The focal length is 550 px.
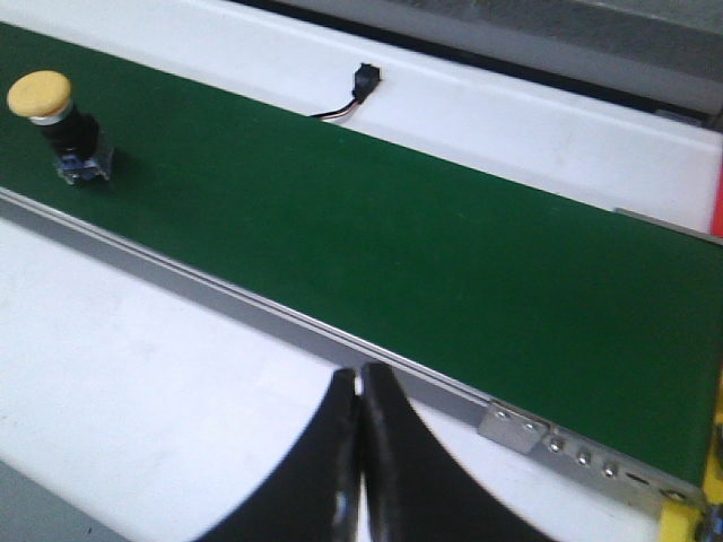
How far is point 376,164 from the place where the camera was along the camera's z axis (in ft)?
1.296

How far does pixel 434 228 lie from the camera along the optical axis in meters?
0.365

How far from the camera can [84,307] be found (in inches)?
16.96

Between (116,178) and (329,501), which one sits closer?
(329,501)

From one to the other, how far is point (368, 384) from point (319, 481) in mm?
31

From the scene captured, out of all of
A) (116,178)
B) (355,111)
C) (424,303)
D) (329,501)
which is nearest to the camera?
(329,501)

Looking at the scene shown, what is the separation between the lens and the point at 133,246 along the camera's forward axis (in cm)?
37.9

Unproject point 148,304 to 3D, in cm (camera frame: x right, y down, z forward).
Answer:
(-16.1, 3.6, 42.9)

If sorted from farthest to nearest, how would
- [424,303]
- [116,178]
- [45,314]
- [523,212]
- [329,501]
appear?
1. [45,314]
2. [116,178]
3. [523,212]
4. [424,303]
5. [329,501]

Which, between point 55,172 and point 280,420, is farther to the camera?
point 55,172

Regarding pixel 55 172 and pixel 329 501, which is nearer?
pixel 329 501

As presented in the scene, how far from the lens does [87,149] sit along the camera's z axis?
0.379 metres

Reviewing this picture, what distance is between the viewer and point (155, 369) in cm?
40.1

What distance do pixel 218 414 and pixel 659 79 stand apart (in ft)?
1.444

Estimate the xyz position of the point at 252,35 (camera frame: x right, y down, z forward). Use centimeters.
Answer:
(-10.9, -23.1, 58.0)

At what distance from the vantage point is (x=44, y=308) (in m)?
0.432

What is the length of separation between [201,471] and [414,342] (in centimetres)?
16.5

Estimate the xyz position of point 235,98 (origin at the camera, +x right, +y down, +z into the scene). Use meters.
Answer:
(-0.096, -0.124, 0.437)

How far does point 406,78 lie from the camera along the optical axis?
0.535m

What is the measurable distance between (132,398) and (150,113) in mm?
215

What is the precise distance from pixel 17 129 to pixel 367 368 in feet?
1.429

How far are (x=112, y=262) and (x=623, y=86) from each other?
0.460m

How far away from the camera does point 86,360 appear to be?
0.408 metres
